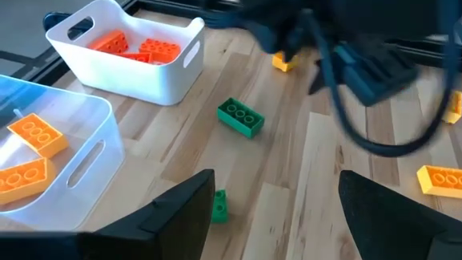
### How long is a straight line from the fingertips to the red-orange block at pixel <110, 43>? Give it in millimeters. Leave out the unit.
449

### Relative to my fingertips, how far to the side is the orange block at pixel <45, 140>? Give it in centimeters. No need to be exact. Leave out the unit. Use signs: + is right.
-28

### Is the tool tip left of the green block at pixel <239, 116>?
no

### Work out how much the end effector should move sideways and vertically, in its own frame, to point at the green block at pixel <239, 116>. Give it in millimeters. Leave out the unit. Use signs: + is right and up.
(-38, -41)

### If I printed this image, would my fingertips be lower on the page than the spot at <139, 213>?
no

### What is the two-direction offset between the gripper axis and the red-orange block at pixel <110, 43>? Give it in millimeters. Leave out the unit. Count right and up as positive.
(-259, 56)

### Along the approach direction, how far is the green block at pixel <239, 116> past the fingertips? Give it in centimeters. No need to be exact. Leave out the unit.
26

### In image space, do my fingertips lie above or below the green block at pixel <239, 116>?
below

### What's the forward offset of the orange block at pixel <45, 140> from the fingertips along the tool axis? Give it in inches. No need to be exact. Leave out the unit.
8

